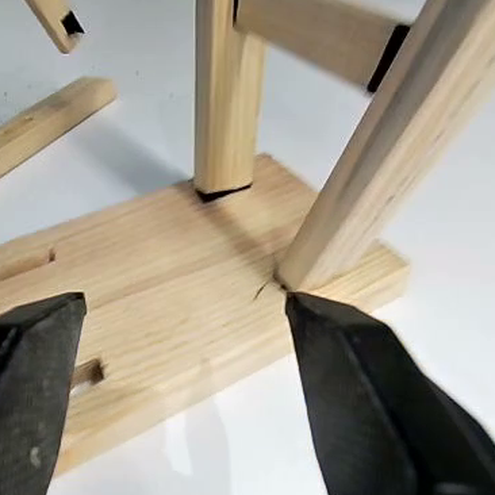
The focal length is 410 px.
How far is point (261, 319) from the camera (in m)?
0.20
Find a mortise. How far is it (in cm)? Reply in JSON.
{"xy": [18, 267], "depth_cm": 23.5}
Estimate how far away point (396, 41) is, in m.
0.14
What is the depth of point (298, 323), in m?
0.10
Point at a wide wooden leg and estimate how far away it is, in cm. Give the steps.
Location: (229, 57)
Opposite edges: (197, 61), (263, 63)
Apparent size = √((263 − 197)² + (63 − 61)²) = 66 px
Real size ≈ 3.5 cm
Depth = focal length × real size ÷ apparent size = 410 × 3.5 ÷ 66 = 21.7 cm
